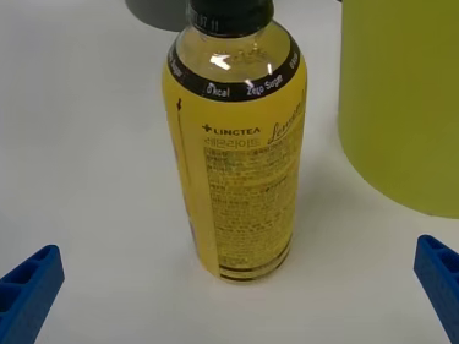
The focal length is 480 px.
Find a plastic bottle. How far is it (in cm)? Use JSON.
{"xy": [234, 96], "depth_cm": 18.2}
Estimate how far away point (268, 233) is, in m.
0.257
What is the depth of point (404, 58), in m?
0.249
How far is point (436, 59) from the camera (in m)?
0.235
